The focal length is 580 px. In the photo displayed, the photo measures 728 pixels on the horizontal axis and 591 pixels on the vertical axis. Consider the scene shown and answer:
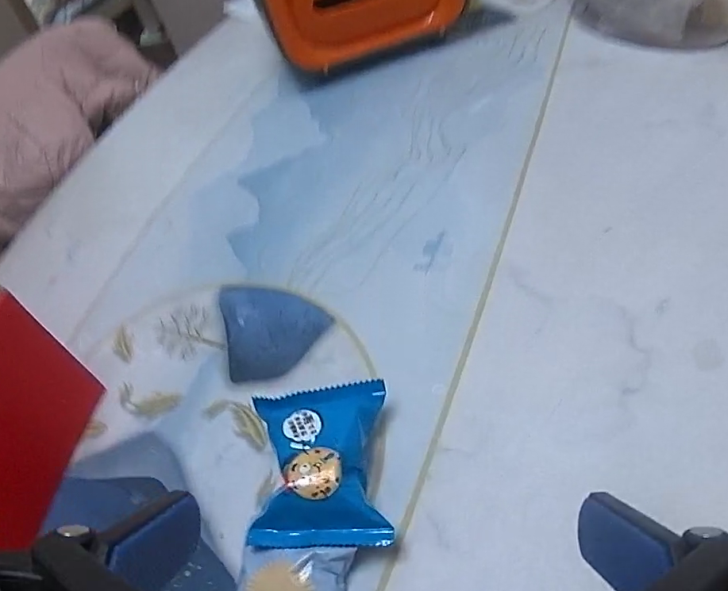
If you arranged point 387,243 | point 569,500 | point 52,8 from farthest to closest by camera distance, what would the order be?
point 52,8, point 387,243, point 569,500

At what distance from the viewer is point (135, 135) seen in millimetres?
588

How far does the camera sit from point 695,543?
0.266ft

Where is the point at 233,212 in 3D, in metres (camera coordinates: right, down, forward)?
(-0.100, -0.065, 0.446)

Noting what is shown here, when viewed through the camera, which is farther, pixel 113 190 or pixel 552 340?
pixel 113 190

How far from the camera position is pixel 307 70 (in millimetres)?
568

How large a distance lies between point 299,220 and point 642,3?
0.359 metres

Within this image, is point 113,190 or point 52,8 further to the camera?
point 52,8

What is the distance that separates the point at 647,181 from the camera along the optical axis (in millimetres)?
362

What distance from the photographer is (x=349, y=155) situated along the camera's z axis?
0.455 m

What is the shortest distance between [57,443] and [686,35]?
1.964 feet

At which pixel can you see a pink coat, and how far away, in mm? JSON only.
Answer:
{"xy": [24, 137], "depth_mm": 894}

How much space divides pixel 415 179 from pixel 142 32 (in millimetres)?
3258

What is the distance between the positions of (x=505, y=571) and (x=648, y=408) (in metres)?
0.108

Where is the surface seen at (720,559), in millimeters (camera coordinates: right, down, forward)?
(54, 39, 71)

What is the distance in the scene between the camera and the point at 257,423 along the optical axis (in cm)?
32.1

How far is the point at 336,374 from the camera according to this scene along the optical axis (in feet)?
1.077

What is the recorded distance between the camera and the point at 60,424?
32.9 centimetres
